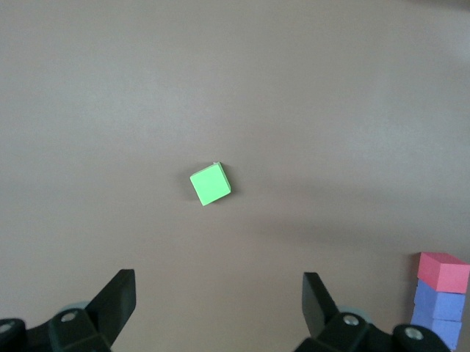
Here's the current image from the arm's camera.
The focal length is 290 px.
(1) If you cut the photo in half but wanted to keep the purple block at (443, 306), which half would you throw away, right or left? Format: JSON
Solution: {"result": "left"}
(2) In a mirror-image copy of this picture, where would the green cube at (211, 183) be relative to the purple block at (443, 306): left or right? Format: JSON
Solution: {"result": "right"}
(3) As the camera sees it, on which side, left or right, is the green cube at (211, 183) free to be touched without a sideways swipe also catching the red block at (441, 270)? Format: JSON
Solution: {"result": "left"}
